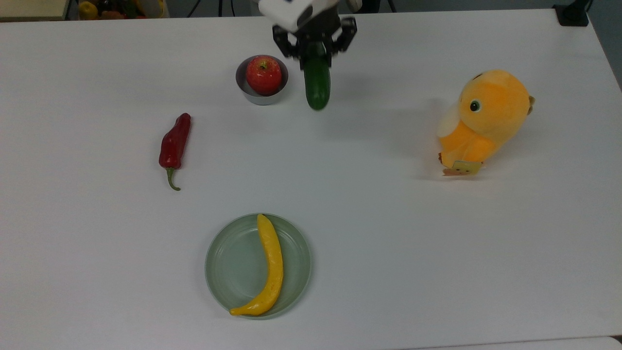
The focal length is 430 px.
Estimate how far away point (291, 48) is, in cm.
74.7
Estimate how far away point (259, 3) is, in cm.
59.3
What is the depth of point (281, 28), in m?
0.70
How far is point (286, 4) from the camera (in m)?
0.58
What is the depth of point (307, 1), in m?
0.58
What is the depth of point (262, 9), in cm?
59.6
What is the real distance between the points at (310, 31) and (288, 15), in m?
0.09
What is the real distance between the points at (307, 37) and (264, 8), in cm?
12.1
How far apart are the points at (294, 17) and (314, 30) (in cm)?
8.8
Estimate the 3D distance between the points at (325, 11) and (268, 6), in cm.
9.2
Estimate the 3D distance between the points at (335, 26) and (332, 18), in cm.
3.8
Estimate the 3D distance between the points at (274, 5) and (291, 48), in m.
0.16
